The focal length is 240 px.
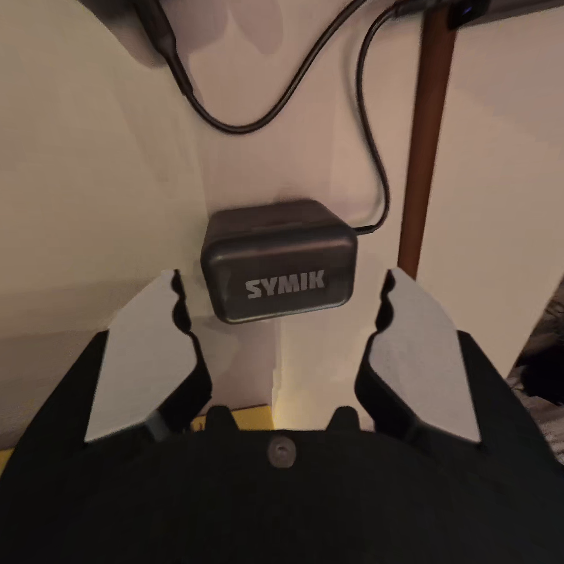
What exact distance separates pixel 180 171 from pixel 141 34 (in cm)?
5.6

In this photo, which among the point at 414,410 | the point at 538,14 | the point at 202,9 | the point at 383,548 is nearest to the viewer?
the point at 383,548

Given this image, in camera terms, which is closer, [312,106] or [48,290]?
[312,106]

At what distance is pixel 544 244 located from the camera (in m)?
0.213

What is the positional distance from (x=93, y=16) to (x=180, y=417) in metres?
0.163

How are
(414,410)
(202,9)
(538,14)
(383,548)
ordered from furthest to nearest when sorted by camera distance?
(538,14) → (202,9) → (414,410) → (383,548)

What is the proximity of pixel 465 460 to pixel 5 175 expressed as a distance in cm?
21.7

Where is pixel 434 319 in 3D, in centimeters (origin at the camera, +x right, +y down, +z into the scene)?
(5.5, 1.3, 8.7)

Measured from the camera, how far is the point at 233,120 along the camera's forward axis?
0.426 ft

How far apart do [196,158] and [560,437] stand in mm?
4404

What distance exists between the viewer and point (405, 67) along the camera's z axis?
13.0 centimetres

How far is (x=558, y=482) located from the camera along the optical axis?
0.049m

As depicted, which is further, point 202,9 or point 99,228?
point 99,228

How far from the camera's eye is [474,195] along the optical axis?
0.177 metres

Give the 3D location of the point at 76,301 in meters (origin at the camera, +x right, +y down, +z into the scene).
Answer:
(-0.141, 0.013, 0.169)

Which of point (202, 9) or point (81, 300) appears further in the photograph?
point (81, 300)

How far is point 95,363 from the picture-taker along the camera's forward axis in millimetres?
73

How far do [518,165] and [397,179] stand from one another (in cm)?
9.0

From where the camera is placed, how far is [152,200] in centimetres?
14.4

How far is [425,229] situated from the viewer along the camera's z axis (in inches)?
7.29

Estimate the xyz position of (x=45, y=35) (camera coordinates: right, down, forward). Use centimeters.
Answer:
(-10.0, -10.5, 10.3)

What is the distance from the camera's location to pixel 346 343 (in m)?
0.239

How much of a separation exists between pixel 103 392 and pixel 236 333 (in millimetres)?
146
